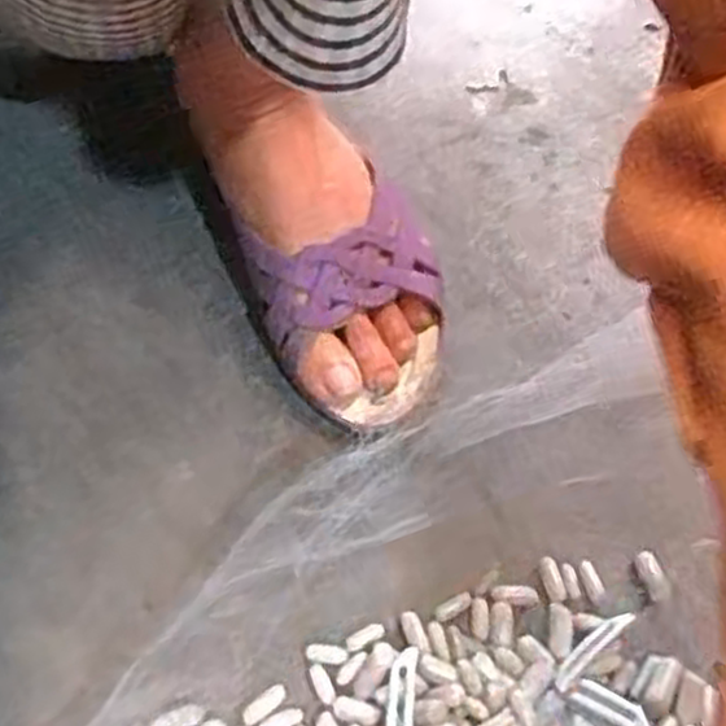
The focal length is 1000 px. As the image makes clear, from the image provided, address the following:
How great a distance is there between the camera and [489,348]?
0.459 metres

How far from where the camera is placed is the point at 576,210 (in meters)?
0.486

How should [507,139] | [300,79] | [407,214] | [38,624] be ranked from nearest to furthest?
[300,79], [38,624], [407,214], [507,139]

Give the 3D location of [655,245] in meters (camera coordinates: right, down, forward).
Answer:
(0.077, -0.031, 0.258)

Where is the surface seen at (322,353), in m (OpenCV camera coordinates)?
(-0.017, -0.005, 0.435)

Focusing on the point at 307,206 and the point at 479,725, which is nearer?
the point at 479,725

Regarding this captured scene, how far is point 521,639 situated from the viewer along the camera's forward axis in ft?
1.279

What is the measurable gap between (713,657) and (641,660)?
2.8cm

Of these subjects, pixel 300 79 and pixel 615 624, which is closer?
pixel 300 79

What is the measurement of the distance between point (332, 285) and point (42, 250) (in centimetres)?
15.9

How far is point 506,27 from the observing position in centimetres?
55.1

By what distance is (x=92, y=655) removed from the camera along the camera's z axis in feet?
1.331

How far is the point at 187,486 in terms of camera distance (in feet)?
1.424

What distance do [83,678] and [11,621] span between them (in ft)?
0.133

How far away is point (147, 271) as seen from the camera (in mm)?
489

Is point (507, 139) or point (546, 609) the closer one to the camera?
point (546, 609)

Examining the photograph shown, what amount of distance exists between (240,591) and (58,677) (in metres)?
0.078

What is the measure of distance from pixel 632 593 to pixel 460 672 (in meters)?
0.077

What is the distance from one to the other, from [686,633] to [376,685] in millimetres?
122

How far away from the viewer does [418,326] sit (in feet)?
1.479

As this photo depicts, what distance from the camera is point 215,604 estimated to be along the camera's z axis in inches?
15.71

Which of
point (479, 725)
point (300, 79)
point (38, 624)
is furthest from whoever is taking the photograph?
point (38, 624)

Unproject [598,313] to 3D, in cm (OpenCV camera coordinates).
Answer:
(11.0, -2.4, 46.1)
